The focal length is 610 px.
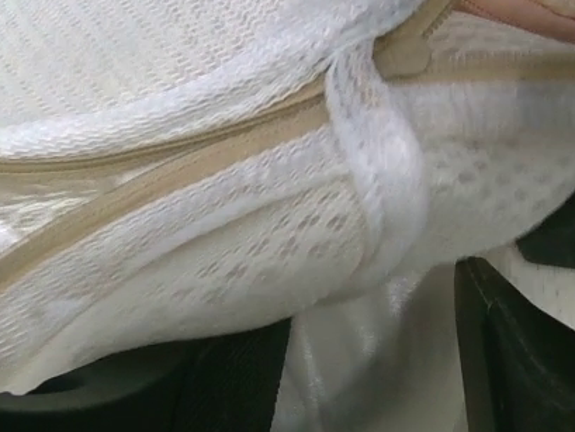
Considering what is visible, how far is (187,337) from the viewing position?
0.10 metres

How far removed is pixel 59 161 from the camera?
12.2 cm

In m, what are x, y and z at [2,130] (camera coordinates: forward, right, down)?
(0.125, -0.052, -0.016)

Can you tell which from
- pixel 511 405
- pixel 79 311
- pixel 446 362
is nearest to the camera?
pixel 511 405

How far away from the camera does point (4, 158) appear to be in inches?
4.85

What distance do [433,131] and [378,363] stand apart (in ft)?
0.23

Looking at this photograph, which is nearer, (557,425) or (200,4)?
(557,425)

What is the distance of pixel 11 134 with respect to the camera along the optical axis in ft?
0.41

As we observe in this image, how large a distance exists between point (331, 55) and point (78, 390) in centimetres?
6.5

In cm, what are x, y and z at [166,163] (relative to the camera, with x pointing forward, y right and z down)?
(11.4, -2.1, -0.9)

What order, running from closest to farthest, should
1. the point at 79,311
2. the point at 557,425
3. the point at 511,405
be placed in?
the point at 557,425, the point at 511,405, the point at 79,311

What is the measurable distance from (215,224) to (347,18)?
1.68 inches

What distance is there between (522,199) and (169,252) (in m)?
0.06

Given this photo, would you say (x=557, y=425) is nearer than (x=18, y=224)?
Yes

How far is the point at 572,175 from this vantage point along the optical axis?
0.333ft

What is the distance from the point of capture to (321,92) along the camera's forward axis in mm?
105

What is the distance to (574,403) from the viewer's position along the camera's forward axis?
0.189 feet

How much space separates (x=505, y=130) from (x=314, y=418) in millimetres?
86

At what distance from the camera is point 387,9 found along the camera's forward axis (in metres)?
0.11

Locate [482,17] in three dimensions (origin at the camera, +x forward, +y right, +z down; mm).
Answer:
(124, 42, -43)

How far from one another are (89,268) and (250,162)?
0.03 metres

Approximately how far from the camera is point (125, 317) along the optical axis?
100 millimetres

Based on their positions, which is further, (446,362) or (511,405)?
(446,362)
